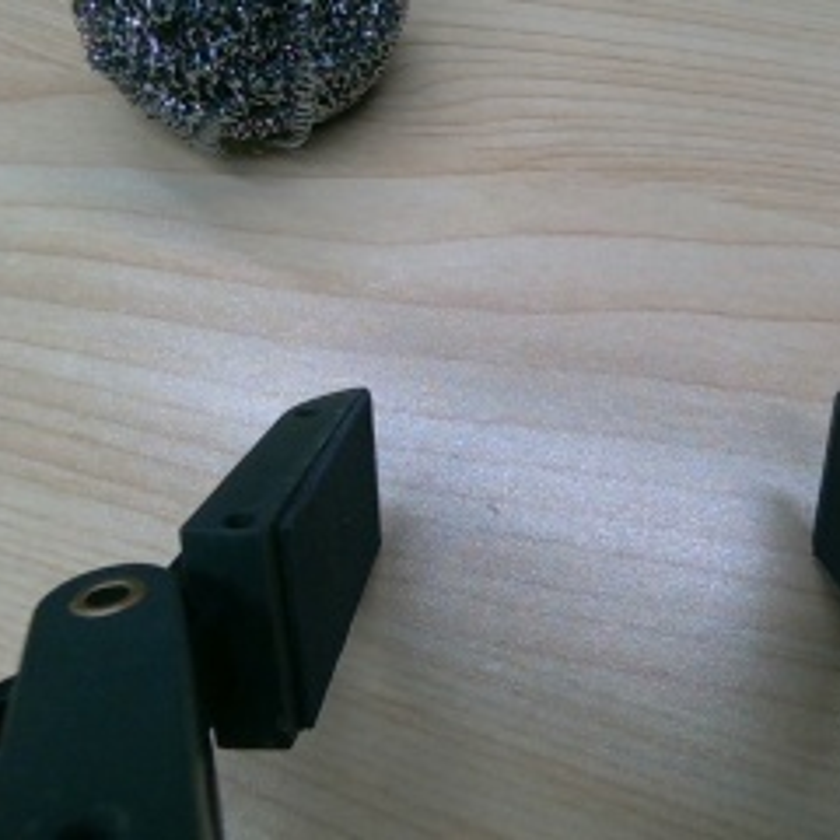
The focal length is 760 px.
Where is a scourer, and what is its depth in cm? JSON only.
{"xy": [239, 61], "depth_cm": 12.1}
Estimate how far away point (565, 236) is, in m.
0.135
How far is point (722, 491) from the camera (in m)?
0.113
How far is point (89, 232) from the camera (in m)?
0.134
